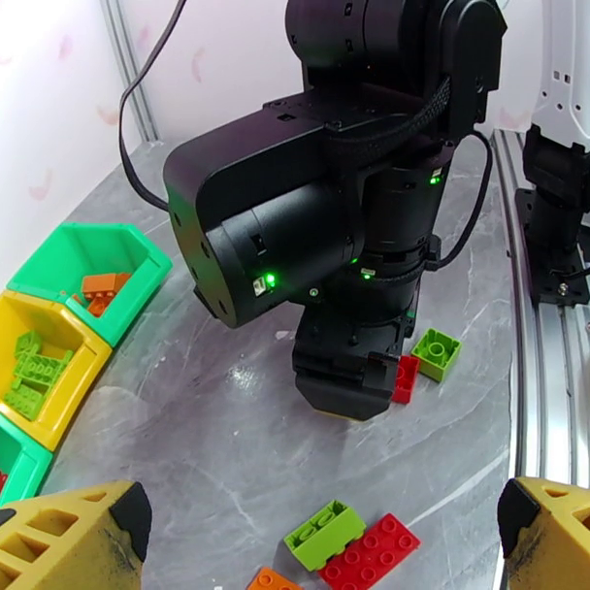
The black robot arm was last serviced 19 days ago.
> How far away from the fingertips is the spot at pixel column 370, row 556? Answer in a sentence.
The gap from the gripper tips to the spot at pixel column 370, row 556 is around 17.4 cm.
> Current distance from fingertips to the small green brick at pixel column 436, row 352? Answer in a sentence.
The distance from the fingertips to the small green brick at pixel column 436, row 352 is 25.6 cm.
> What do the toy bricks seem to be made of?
The toy bricks seem to be made of plastic.
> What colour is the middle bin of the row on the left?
The middle bin is yellow.
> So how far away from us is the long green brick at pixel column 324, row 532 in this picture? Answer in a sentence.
The camera sees the long green brick at pixel column 324, row 532 at a depth of 22.4 cm.
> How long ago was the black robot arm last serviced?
19 days ago.
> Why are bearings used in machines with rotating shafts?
Bearings support the shaft and reduce friction so that it can turn smoothly.
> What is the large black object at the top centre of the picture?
It is a robot arm.
